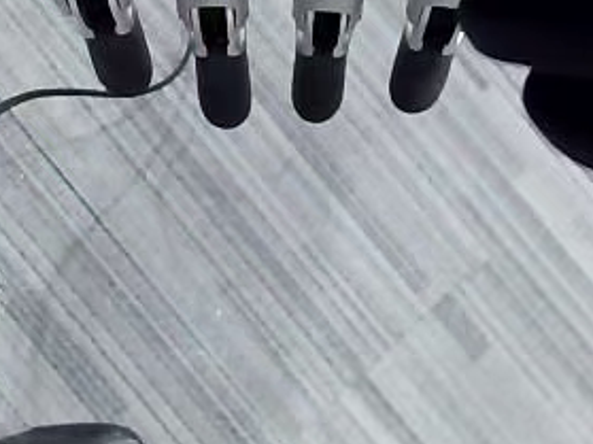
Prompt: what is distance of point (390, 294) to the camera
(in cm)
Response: 62.5 cm.

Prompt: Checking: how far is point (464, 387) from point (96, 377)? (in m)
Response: 0.340 m.

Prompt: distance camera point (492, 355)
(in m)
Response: 0.632 m.

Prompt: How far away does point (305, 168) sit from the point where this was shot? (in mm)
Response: 633 mm.

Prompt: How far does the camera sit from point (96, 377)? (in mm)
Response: 573 mm.

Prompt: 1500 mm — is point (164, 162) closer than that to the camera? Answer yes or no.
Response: Yes.

